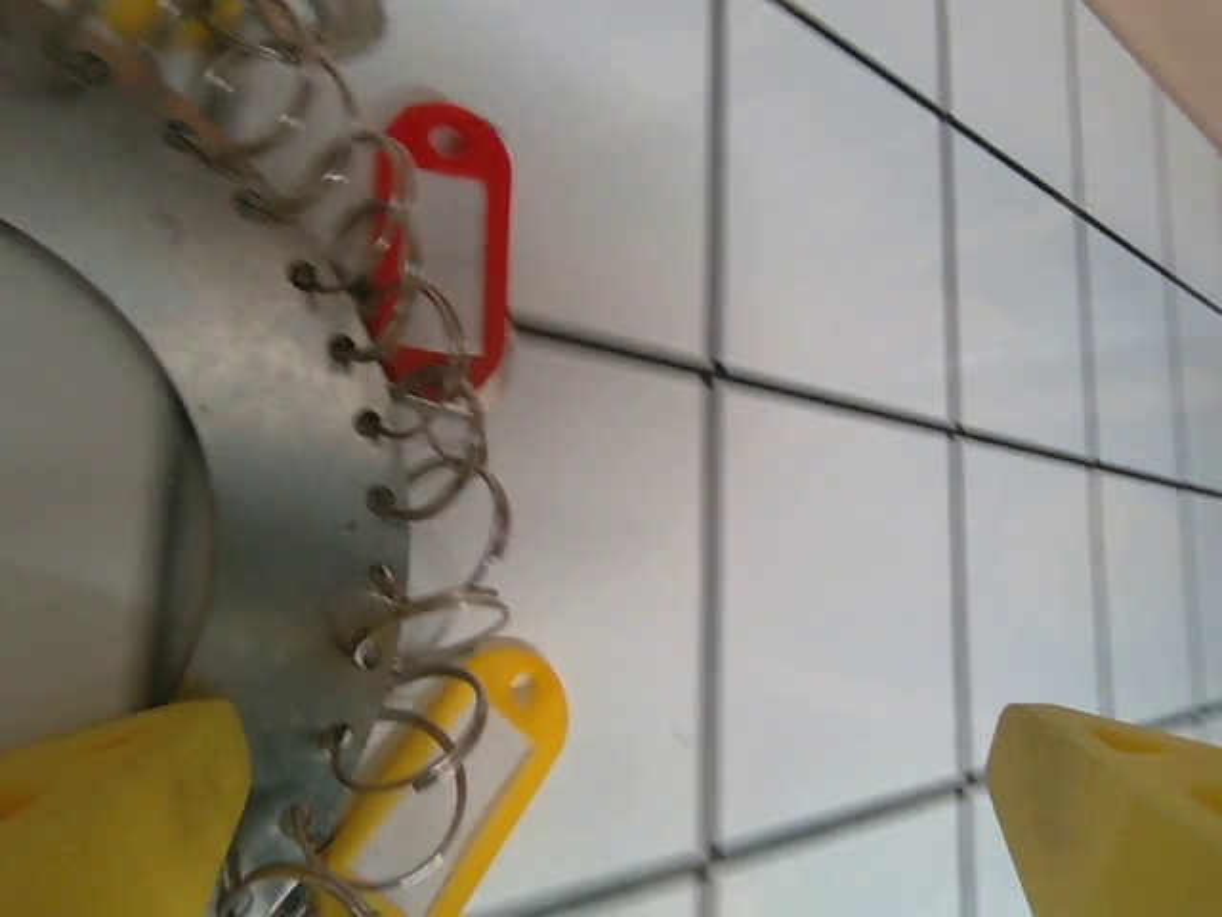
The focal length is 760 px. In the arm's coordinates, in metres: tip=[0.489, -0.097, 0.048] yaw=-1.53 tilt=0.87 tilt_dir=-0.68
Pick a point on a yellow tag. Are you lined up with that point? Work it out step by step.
Yellow tag: pixel (505, 738)
Going straight down, the gripper lands at: (476, 700)
Error right in the image ~ 0.006 m
Error up in the image ~ -0.007 m
Image right, in the arm's axes = (cos(yaw), sin(yaw)) = (cos(-1.53), sin(-1.53)) = (0.041, -0.999)
Image up, in the arm's axes = (-sin(yaw), cos(yaw)) = (0.999, 0.041)
Move = error right * image right + error up * image up = 0.006 * (0.041, -0.999) + (-0.007) * (0.999, 0.041) = (-0.007, -0.006) m
Target = tip + move = (0.489, -0.097) + (-0.007, -0.006) = (0.482, -0.103) m
Length of the move = sqrt((-0.007)**2 + (-0.006)**2) = 0.009 m
Lined up (within 0.02 m)? 0.009 < 0.02, so yes
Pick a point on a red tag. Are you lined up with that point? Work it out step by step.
Red tag: pixel (449, 239)
Going straight down, the gripper lands at: (476, 700)
Error right in the image ~ -0.009 m
Error up in the image ~ 0.075 m
Image right, in the arm's axes = (cos(yaw), sin(yaw)) = (cos(-1.53), sin(-1.53)) = (0.041, -0.999)
Image up, in the arm's axes = (-sin(yaw), cos(yaw)) = (0.999, 0.041)
Move = error right * image right + error up * image up = -0.009 * (0.041, -0.999) + 0.075 * (0.999, 0.041) = (0.075, 0.012) m
Target = tip + move = (0.489, -0.097) + (0.075, 0.012) = (0.564, -0.085) m
Length of the move = sqrt(0.075**2 + 0.012**2) = 0.076 m
Lined up (within 0.02 m)? 0.076 >= 0.02, so no
